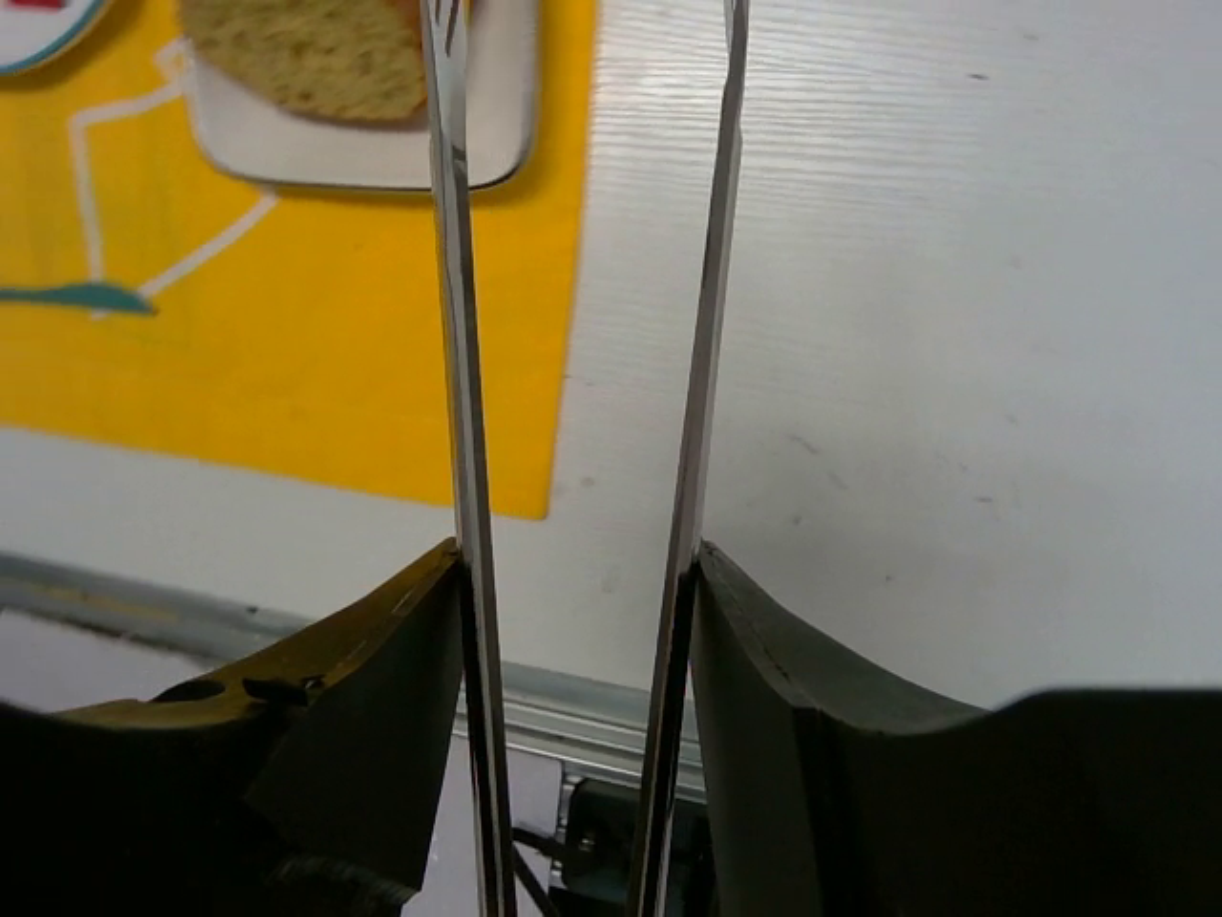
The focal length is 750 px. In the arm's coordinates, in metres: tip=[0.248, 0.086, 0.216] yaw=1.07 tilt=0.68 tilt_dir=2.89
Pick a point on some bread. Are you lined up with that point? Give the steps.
Bread: at (316, 52)
Where the gripper would land if it went straight down: (685, 406)
Offset right in the image ~ -0.144 m
Offset up in the image ~ 0.141 m
Image right, in the arm's axes = (cos(yaw), sin(yaw)) = (cos(1.07), sin(1.07)) = (0.480, 0.877)
Image up, in the arm's axes = (-sin(yaw), cos(yaw)) = (-0.877, 0.480)
Move = offset right * image right + offset up * image up = -0.144 * (0.480, 0.877) + 0.141 * (-0.877, 0.480) = (-0.193, -0.059) m
New position = tip + move = (0.248, 0.086) + (-0.193, -0.059) = (0.055, 0.027) m
Length of the move = sqrt((-0.193)**2 + (-0.059)**2) = 0.202 m
Lined up (within 0.02 m)? 0.202 >= 0.02, so no
